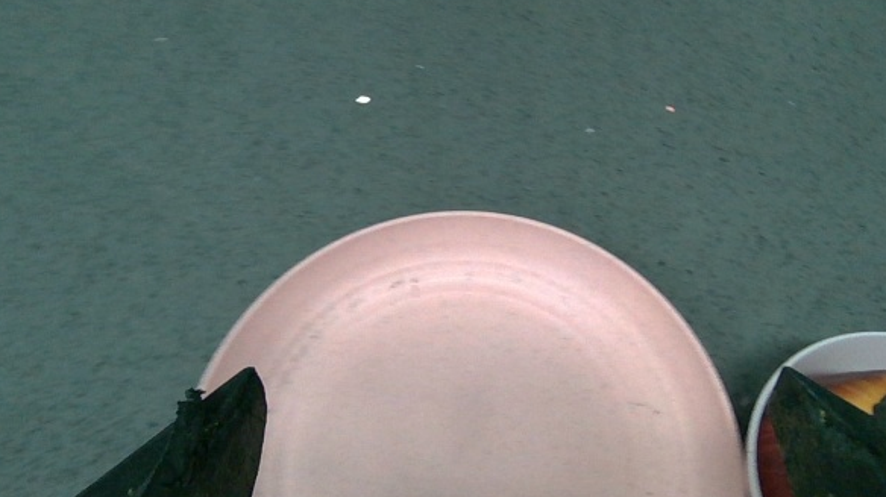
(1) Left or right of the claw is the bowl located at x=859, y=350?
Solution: right
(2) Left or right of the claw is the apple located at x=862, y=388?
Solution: right
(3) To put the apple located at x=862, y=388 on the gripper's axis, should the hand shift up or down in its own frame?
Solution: down
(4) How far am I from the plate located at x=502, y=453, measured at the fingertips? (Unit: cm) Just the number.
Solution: 17.4
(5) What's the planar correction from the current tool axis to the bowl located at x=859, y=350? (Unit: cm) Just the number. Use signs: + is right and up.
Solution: [15.6, -8.2]
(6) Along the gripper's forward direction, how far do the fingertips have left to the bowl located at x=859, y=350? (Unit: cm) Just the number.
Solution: 12.0
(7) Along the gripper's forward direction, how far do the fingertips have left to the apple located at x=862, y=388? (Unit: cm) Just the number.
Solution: 8.4
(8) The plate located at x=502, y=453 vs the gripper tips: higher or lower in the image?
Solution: lower
